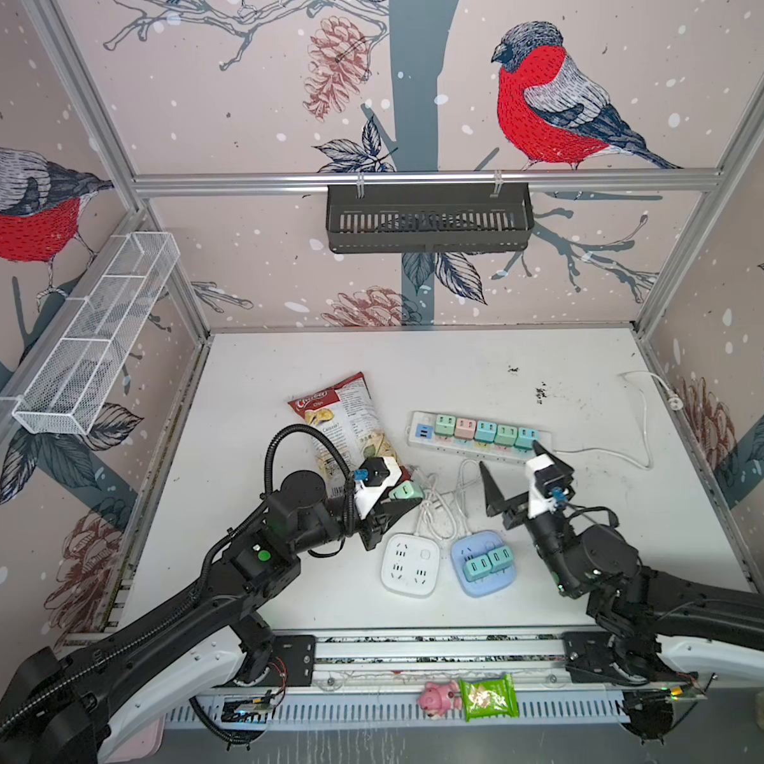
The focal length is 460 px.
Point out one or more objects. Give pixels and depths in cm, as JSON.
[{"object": "black hanging wire basket", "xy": [362, 218], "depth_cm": 95.6}, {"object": "white power strip cord", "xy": [677, 403], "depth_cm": 110.4}, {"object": "small white power strip", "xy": [460, 369], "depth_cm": 113.3}]
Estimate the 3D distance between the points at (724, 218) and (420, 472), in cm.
83.9
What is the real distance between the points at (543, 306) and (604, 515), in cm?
74.3
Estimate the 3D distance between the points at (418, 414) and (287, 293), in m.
0.48
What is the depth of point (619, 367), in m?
1.16
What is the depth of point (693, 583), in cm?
55.6
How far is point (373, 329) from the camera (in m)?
1.27
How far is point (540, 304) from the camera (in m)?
1.23
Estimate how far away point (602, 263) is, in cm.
113.7
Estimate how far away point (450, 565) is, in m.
0.84
